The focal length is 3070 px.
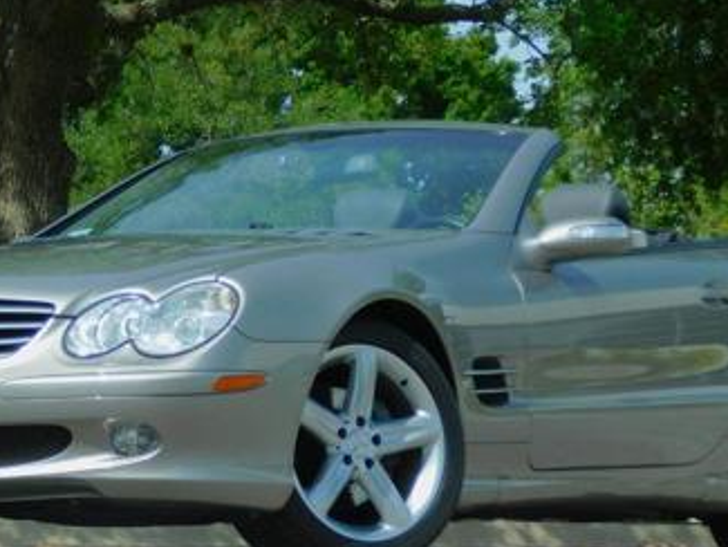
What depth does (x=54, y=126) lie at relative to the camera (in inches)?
947

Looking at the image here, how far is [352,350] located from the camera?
9217 millimetres

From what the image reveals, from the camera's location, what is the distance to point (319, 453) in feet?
30.4

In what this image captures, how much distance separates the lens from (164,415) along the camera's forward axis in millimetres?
8913

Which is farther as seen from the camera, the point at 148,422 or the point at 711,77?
the point at 711,77

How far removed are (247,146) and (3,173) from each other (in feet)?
42.9

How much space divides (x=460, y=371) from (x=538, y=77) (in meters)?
18.1

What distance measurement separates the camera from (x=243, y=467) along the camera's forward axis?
895cm

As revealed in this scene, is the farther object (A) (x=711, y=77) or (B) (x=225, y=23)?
(B) (x=225, y=23)

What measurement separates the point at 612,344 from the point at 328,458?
140cm

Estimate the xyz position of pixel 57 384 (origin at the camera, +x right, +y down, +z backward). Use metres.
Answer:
(-0.89, 0.32, -8.92)

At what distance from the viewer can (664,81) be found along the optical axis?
2376 cm

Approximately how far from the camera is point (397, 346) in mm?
9384

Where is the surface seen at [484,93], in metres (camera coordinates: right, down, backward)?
(2.07, -3.08, -52.63)

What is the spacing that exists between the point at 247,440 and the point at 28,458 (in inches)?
25.7

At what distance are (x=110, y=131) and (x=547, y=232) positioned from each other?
40332 mm

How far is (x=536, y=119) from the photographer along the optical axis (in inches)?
1132

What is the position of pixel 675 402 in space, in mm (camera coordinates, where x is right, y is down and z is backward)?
(1054, 436, -10400)

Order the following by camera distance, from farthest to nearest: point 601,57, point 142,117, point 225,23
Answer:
point 142,117
point 225,23
point 601,57

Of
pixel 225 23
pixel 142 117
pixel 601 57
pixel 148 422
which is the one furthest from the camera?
pixel 142 117

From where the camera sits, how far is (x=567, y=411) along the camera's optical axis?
10.0 m

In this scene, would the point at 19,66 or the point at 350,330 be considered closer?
the point at 350,330

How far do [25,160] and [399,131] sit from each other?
13411 millimetres
